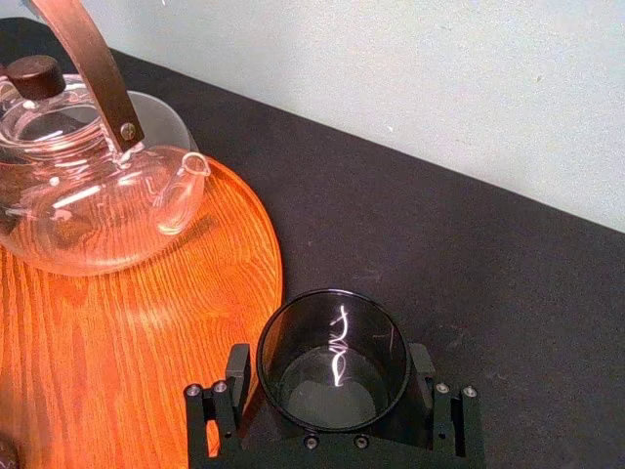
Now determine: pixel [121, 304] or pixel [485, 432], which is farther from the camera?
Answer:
pixel [121, 304]
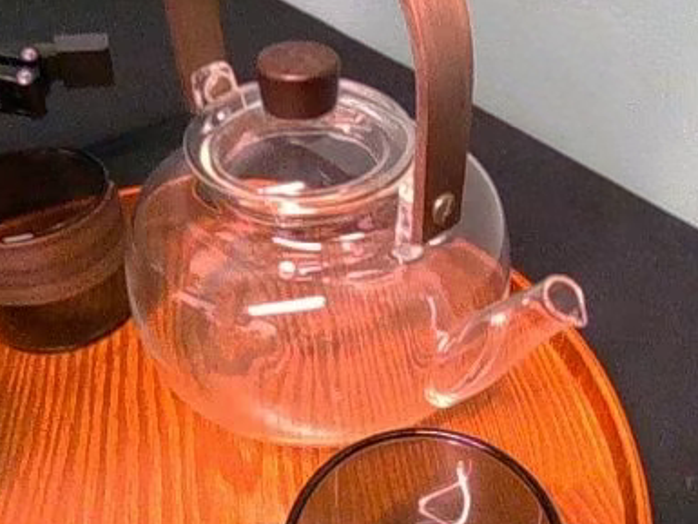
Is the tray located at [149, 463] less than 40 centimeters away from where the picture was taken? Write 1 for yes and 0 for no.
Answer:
1
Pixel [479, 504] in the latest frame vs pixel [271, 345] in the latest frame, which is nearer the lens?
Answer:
pixel [479, 504] in the latest frame
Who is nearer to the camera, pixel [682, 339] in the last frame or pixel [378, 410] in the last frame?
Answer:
pixel [378, 410] in the last frame
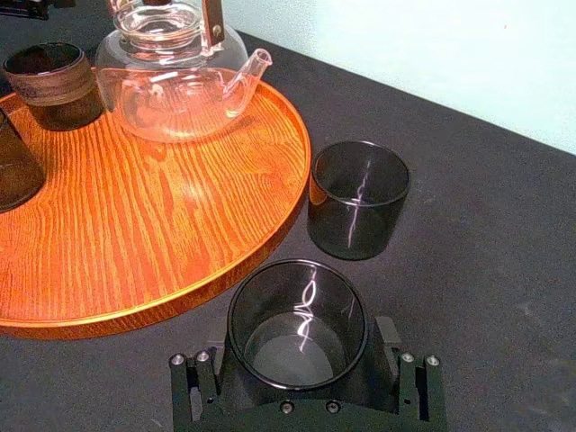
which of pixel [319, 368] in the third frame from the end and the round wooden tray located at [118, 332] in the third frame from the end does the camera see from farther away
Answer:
round wooden tray located at [118, 332] in the third frame from the end
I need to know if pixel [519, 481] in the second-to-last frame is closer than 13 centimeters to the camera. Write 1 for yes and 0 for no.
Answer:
0
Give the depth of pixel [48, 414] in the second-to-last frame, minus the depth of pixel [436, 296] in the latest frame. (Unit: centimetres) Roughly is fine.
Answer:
4
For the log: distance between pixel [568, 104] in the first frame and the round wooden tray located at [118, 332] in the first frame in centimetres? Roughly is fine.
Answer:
33
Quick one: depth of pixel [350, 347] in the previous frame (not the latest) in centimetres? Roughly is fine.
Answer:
23
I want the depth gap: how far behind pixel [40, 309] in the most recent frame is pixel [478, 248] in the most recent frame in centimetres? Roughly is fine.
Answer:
4
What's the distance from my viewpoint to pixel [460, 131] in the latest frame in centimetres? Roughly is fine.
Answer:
36
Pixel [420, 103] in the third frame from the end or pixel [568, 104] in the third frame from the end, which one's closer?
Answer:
pixel [568, 104] in the third frame from the end
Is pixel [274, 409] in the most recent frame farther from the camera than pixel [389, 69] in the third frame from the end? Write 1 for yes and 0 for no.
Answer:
0
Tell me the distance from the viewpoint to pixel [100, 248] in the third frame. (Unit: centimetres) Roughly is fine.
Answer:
26
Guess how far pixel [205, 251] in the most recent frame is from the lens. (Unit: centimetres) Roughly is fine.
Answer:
26
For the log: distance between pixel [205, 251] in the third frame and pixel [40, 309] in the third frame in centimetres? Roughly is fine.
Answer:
11
